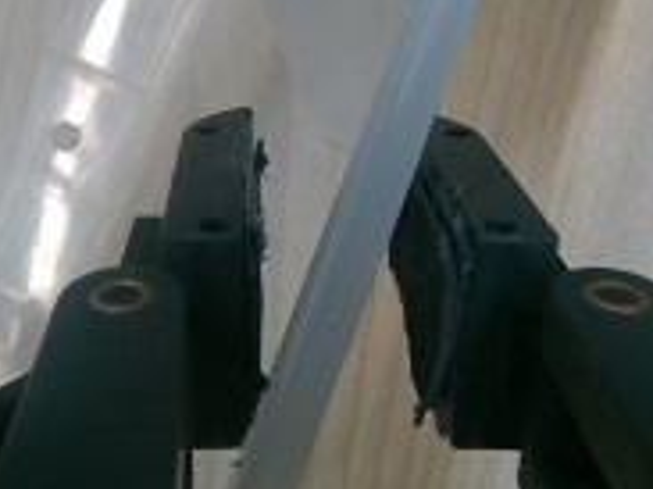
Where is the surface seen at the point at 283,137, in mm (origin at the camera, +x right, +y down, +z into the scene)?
(-10, -23, 167)

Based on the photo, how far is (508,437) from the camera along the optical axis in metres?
0.088

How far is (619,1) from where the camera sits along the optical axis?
0.536ft

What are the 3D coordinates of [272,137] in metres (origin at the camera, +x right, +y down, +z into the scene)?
(-0.012, -0.023, 0.167)

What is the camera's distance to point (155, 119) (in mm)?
170

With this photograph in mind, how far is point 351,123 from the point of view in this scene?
163 mm

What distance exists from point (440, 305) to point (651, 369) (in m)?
0.024

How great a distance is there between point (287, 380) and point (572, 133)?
0.337 feet

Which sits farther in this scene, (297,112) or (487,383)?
(297,112)

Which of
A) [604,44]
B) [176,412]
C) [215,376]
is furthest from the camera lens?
[604,44]

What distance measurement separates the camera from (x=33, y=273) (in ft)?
0.554

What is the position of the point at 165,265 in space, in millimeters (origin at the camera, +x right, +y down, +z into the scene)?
(-17, 2, 81)

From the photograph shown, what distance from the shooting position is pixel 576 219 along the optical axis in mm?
161

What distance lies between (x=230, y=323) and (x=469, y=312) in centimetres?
2.5

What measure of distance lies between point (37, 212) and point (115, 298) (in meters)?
0.103

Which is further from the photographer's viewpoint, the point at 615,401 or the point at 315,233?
the point at 315,233

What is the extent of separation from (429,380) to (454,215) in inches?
0.73

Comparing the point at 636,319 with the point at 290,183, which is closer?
the point at 636,319

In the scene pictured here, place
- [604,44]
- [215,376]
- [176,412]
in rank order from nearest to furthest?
[176,412], [215,376], [604,44]

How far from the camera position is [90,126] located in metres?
0.170

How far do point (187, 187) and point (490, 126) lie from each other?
90mm

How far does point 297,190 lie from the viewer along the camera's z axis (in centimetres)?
16.6

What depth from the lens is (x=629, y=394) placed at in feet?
0.212
